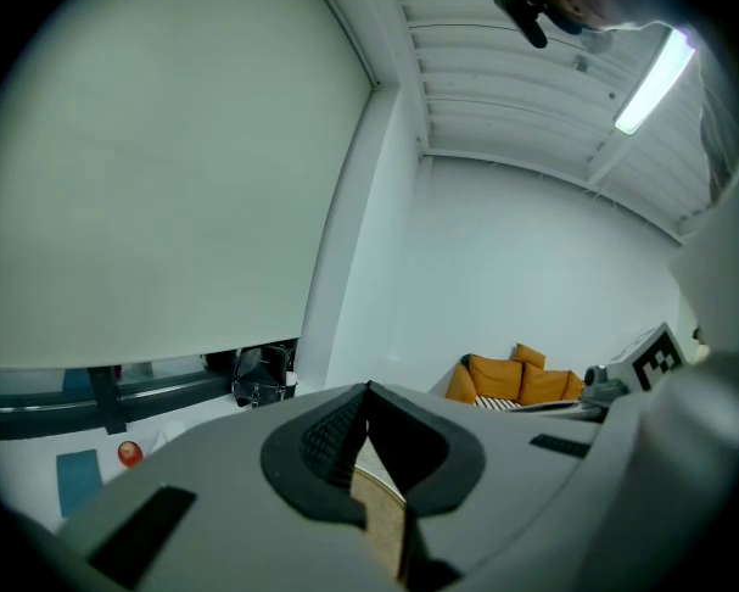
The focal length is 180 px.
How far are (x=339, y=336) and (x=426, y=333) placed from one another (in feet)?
3.53

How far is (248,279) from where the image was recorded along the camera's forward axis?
61.3 cm

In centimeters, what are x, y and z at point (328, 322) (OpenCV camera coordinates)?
(-22.0, 14.0, 95.5)

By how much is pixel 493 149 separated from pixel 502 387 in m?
2.38

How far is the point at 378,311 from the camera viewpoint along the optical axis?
1.48 metres

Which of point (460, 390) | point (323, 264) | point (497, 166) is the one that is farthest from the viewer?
point (497, 166)

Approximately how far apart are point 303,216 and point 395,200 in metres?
0.81

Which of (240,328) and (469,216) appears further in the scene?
(469,216)

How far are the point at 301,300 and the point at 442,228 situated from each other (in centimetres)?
155.1

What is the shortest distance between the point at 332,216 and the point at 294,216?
0.28 meters

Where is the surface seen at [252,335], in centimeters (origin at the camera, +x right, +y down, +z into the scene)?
(-48.2, 16.4, 67.4)

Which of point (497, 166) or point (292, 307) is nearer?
point (292, 307)

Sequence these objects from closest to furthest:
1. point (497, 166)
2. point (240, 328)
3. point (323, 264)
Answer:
1. point (240, 328)
2. point (323, 264)
3. point (497, 166)

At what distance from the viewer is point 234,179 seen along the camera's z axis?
455 mm

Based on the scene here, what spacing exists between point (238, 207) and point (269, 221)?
0.14m

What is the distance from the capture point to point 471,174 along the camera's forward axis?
1.66m

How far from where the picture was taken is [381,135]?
36.04 inches

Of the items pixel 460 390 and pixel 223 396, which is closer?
pixel 223 396

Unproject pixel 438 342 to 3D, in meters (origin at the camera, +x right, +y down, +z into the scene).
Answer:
(0.684, 0.463, 1.721)

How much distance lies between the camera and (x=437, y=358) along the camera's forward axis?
1716 millimetres

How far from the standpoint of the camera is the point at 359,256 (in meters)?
0.99

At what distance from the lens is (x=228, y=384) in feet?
2.30

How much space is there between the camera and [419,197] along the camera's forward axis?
1823mm
